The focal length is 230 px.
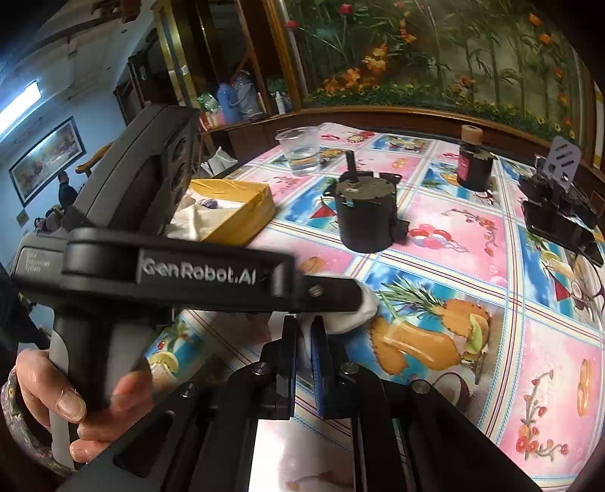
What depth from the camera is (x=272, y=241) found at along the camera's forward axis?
26.5 centimetres

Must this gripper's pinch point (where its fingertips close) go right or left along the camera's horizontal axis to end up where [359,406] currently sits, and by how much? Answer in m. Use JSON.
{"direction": "right", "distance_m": 0.018}

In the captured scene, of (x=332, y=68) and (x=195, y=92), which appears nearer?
(x=332, y=68)

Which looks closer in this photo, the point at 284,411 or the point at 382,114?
the point at 284,411

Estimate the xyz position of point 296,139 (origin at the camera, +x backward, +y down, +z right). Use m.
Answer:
(-0.344, -0.199, -0.003)

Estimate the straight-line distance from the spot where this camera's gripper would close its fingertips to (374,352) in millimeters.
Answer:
61

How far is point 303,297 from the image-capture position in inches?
4.40

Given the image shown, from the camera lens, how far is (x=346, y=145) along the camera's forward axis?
0.47 metres

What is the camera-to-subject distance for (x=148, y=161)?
0.243 ft

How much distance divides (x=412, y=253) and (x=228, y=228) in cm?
19.0

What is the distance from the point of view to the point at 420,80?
80.4cm

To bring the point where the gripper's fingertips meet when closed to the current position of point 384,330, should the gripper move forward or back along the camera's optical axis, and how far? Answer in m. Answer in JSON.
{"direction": "forward", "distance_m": 0.028}

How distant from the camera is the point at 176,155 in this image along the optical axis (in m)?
0.09

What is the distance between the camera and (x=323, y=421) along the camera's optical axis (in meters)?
0.12

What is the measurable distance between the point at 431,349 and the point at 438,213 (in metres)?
0.17

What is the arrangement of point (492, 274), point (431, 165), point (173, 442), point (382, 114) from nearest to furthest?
point (173, 442) → point (492, 274) → point (431, 165) → point (382, 114)

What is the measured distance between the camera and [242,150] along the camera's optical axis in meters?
1.63

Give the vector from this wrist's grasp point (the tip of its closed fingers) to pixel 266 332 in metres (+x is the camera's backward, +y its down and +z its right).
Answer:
(-0.048, 0.020, -0.027)

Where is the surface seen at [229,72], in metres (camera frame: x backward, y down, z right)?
(-1.579, -1.791, -0.652)

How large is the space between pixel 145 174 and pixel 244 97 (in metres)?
1.76

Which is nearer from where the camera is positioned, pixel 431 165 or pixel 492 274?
pixel 492 274

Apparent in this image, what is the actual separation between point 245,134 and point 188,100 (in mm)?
932

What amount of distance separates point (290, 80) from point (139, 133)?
5.130 feet

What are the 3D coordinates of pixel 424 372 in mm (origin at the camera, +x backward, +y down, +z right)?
(-126, 74, 84)

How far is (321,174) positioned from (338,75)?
1.17 metres

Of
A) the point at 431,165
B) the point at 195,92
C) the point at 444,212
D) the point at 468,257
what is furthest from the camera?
the point at 195,92

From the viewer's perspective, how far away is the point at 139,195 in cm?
7.4
